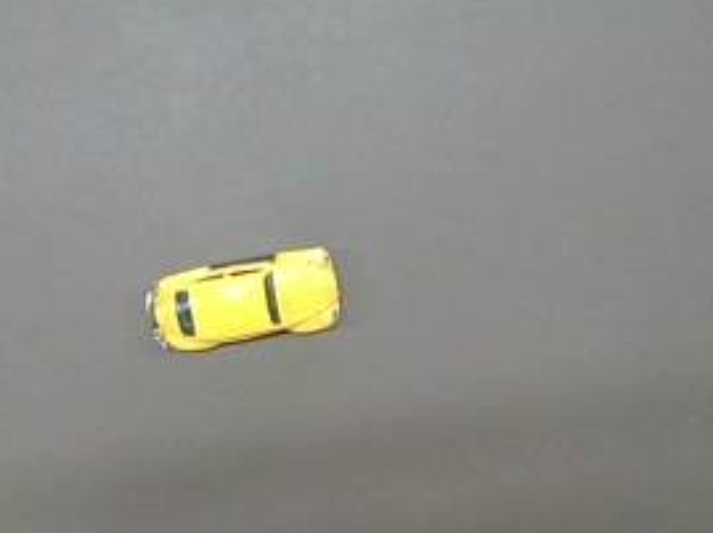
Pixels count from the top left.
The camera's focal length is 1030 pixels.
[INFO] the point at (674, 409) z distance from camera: 627mm
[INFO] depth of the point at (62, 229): 589mm
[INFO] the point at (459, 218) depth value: 608mm
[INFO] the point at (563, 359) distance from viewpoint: 619mm
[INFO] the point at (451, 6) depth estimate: 599mm
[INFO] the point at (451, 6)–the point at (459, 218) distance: 121mm
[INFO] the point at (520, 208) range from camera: 611mm
